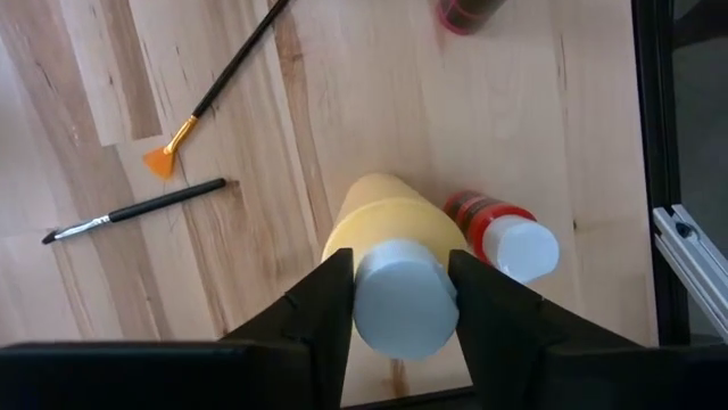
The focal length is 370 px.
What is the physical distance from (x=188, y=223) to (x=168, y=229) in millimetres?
14

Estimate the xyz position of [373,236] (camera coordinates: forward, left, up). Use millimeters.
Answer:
(121, -2, -9)

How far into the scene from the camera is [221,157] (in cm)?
24.9

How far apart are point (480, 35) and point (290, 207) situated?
170mm

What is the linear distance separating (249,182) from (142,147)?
76 millimetres

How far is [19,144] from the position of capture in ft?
0.81

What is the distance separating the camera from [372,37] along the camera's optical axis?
0.785 ft

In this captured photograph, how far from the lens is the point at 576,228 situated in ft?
0.85

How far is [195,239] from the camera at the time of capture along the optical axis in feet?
0.84

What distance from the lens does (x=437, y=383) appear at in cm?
27.2

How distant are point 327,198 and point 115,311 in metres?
0.17

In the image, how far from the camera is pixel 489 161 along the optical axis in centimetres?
25.1

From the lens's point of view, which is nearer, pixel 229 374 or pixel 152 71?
pixel 229 374

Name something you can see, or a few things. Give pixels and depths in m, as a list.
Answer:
- red bottle [491, 226]: 0.173 m
- yellow paint bottle [393, 222]: 0.123 m

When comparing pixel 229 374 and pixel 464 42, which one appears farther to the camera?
pixel 464 42

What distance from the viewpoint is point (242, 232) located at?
0.840ft

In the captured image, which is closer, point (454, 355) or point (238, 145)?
point (238, 145)

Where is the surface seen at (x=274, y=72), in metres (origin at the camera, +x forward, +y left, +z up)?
(0.242, 0.061, 0.090)
